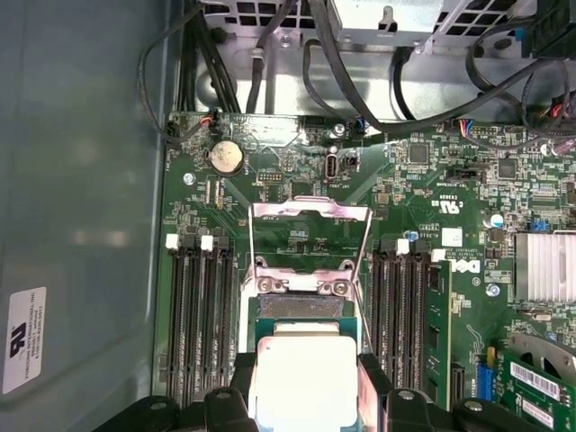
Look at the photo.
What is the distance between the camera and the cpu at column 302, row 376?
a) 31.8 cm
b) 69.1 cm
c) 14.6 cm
c
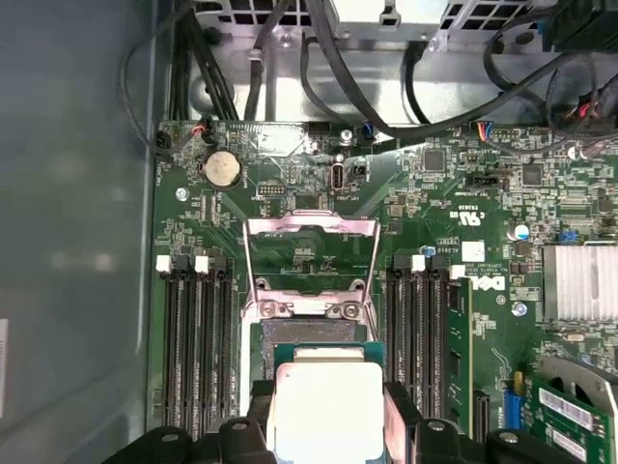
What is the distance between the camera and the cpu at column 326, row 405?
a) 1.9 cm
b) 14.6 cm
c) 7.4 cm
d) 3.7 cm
b
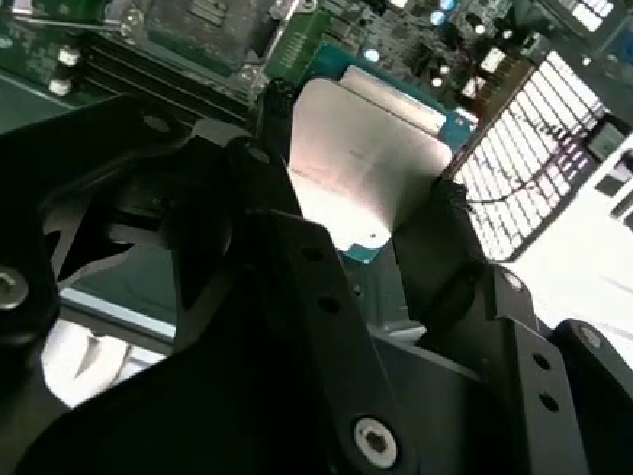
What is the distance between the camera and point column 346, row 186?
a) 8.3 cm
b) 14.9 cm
b
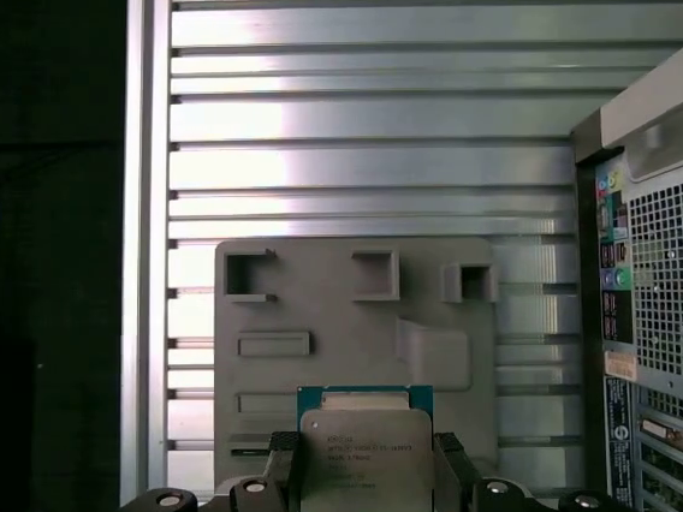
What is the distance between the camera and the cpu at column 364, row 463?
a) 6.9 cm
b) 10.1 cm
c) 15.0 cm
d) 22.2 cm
c
